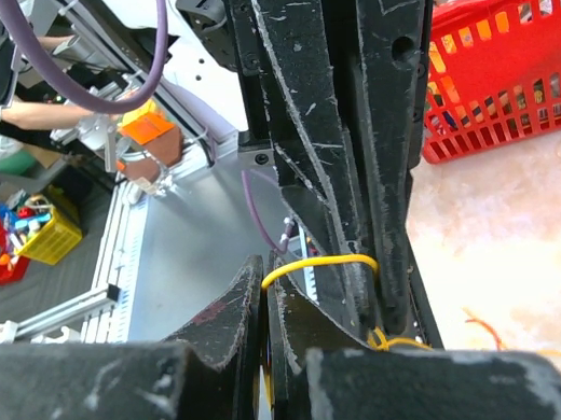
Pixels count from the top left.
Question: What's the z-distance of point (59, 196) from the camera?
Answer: 2.641 m

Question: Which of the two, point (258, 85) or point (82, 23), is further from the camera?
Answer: point (82, 23)

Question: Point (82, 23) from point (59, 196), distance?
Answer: 2.294 m

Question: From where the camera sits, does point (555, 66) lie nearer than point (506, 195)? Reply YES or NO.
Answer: YES

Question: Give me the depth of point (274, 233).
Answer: 0.660 m

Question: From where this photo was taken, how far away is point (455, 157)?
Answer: 0.548 m

